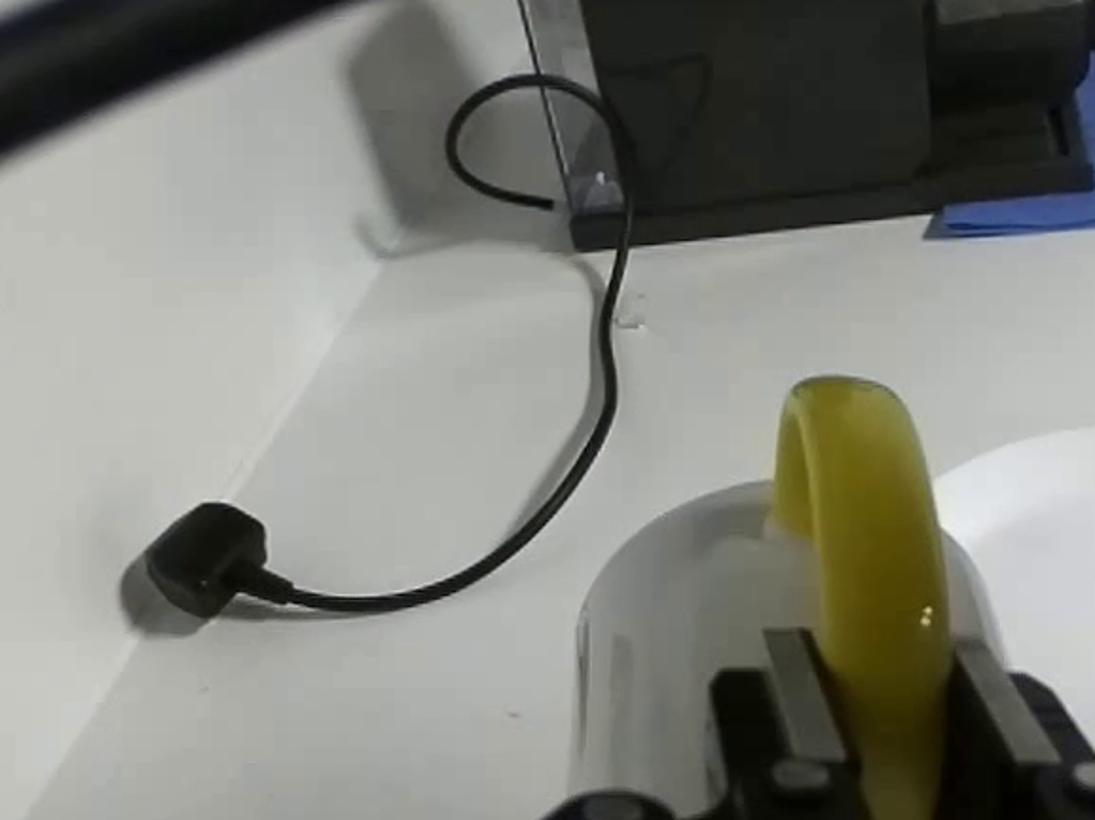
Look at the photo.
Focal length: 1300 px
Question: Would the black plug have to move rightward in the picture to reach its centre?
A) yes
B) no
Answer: A) yes

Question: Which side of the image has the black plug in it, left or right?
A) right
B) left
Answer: B) left

